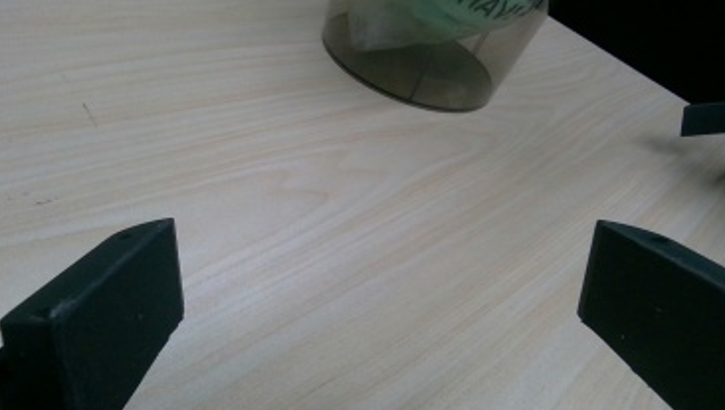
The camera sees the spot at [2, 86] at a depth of 19.8 cm.
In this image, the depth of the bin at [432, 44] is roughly 26.8 cm.
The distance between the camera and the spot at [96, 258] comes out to 7.0 cm.
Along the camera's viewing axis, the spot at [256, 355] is 14.9 cm out.
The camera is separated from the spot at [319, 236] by 19.4 cm.
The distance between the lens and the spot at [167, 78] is 23.9 cm.
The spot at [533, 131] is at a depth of 32.3 cm.
